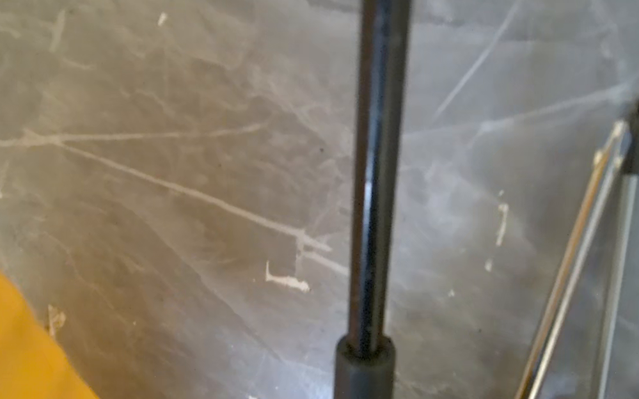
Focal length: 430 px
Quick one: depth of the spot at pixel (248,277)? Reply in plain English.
The camera is separated from the spot at pixel (248,277) by 11.9 cm.

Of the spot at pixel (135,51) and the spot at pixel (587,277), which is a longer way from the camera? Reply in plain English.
Between the spot at pixel (135,51) and the spot at pixel (587,277), the object deeper in the scene is the spot at pixel (135,51).

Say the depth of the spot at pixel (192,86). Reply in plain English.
The depth of the spot at pixel (192,86) is 11.8 cm.

